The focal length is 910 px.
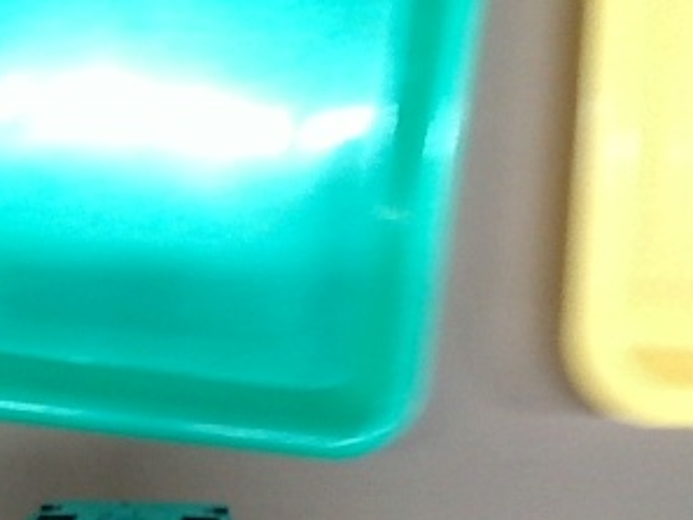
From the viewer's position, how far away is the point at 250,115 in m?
0.34

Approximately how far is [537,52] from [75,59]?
175 mm

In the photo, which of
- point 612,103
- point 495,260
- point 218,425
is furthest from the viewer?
point 495,260

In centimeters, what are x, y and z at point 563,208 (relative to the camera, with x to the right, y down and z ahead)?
(8.2, -2.0, 36.8)

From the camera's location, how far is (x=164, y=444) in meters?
0.34

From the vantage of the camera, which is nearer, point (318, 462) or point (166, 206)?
point (166, 206)

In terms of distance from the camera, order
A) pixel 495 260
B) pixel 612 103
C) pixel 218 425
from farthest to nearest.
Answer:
1. pixel 495 260
2. pixel 612 103
3. pixel 218 425

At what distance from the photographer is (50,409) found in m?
0.30

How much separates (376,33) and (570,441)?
17.8cm

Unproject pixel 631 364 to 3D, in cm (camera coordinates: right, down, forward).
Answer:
(10.4, 3.9, 35.5)

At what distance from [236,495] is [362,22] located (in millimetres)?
187

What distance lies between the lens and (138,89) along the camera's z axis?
32.6 centimetres

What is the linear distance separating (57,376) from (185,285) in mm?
58

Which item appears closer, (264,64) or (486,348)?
(264,64)

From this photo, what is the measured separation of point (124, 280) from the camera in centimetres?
33.0

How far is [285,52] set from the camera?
338 mm

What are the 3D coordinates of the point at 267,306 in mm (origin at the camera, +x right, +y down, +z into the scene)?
(-31, 18, 344)

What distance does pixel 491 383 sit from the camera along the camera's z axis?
367 mm

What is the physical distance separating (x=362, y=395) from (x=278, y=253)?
0.06 m

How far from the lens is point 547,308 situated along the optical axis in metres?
0.37

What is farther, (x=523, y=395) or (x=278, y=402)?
(x=523, y=395)

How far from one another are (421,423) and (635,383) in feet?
0.26

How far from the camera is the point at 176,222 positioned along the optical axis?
0.33 metres
